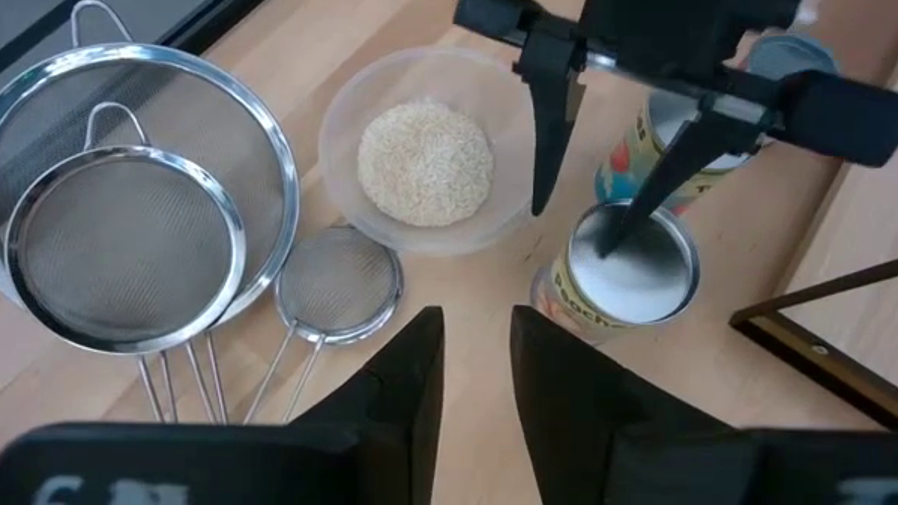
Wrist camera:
The side of the gripper that the lid at 640,284 is on is the right.
For the fingertips to be even with the lid at 640,284, the arm must advance 12.0 centimeters.
Judging by the wrist camera, the tool tip reaches alignment with the bowl at 457,77 by moving up.
Counting only the direction the gripper points, the bowl at 457,77 is ahead of the jaw tips by 28.5 centimeters.
